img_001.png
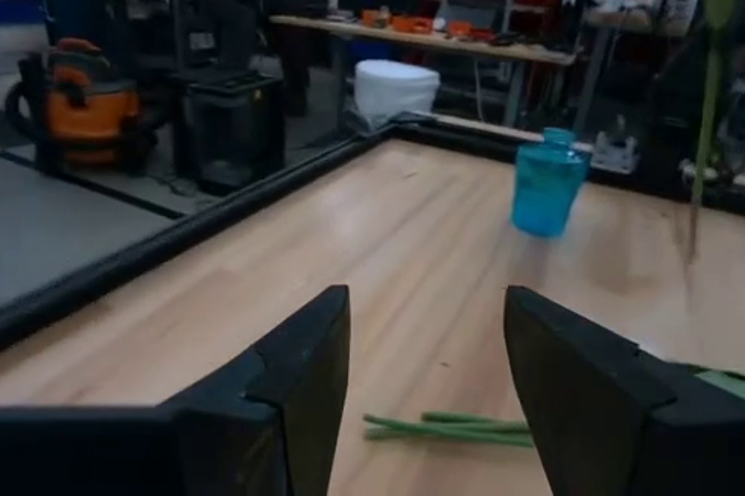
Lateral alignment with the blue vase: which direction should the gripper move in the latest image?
right

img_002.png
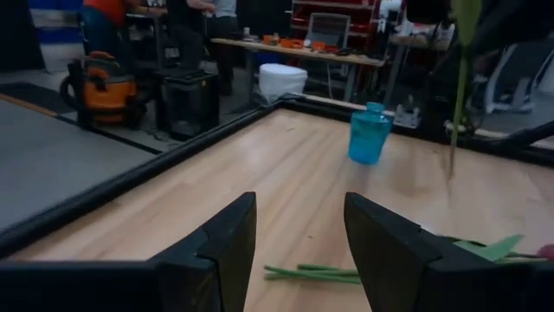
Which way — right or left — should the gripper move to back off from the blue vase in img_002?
left

